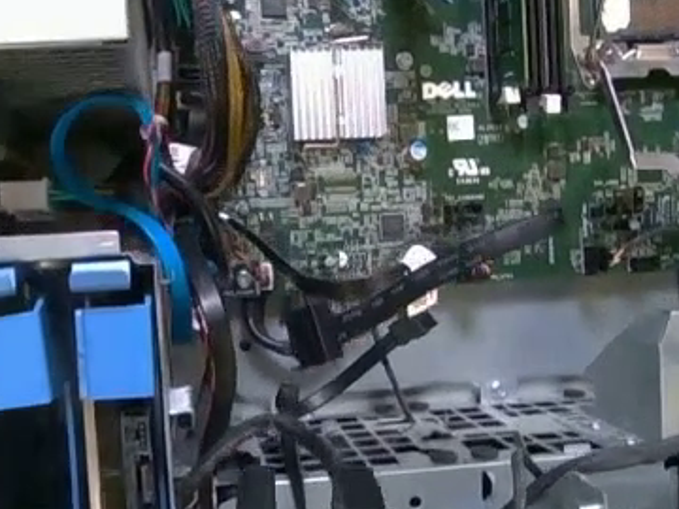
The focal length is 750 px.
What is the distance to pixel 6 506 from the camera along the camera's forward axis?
0.28m

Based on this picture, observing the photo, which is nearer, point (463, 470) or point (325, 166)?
point (463, 470)

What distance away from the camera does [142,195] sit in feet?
0.88

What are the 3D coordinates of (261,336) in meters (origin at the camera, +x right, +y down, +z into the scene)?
(-0.037, 0.038, 0.347)

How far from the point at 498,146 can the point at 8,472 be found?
0.26m

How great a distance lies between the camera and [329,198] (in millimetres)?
353

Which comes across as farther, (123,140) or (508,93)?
(508,93)

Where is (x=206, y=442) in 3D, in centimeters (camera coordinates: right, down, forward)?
(-4.9, 6.8, 26.7)

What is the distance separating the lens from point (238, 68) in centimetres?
26.7

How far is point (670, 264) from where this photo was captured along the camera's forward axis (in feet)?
1.27

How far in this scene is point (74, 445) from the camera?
23.0cm

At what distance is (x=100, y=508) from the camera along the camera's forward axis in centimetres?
21.0

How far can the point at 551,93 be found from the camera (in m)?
0.36

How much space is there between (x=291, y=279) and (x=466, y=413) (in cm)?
10.6

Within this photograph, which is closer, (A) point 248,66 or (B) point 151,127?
(B) point 151,127

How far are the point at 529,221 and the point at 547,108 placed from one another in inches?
2.11

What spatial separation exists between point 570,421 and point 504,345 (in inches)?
2.17

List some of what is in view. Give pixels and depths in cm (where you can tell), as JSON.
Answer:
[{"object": "plug", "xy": [321, 327], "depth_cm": 17.9}, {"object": "perforated cage", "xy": [432, 459], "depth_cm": 29.3}, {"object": "looped blue cable", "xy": [61, 153]}, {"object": "disk", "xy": [115, 355], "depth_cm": 20.3}]
